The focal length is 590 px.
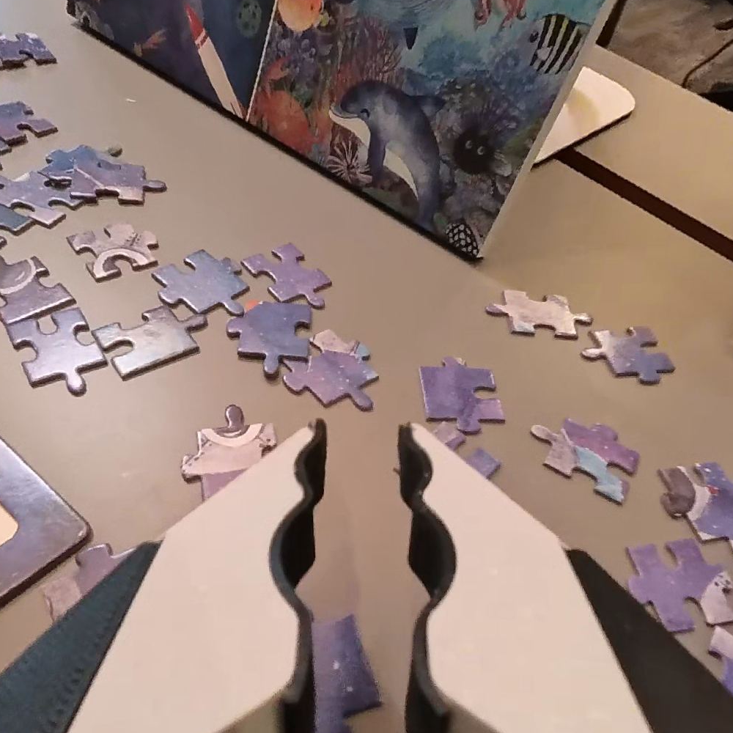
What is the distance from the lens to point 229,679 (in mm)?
66

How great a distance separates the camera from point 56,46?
1.265ft

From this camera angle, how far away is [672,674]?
0.067 m

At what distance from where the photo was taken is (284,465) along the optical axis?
0.112m

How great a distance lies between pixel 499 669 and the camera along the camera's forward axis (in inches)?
2.66

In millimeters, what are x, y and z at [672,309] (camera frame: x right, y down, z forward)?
(148, -22, 298)

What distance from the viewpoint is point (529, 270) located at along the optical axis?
30.2 centimetres

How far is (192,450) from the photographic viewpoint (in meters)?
0.202

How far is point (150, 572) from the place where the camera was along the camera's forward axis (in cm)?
8.3

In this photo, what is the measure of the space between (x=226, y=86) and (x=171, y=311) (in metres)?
0.164

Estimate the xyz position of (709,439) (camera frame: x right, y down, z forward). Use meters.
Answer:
(0.140, 0.033, 0.240)

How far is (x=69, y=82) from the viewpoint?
359mm

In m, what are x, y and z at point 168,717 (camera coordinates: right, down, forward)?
(-0.023, 0.041, 0.061)
